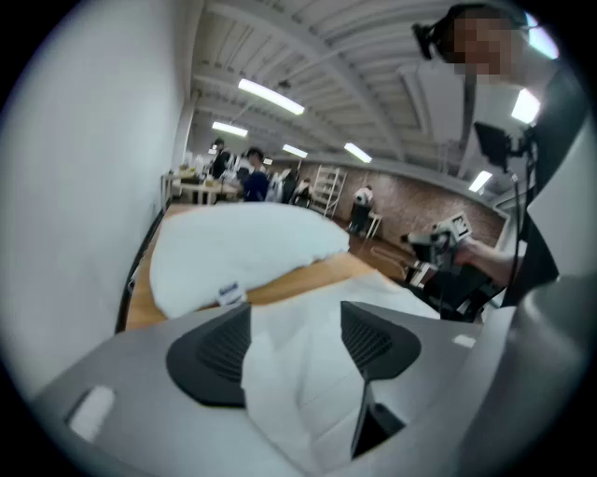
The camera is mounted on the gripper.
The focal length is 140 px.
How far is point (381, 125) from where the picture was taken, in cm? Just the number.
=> 201.7
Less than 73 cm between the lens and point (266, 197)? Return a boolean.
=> false
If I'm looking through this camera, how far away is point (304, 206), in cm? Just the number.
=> 387.8
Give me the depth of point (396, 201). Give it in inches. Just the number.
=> 153.1
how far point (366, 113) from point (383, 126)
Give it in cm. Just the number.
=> 53.7
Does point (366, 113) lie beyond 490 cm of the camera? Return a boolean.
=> false
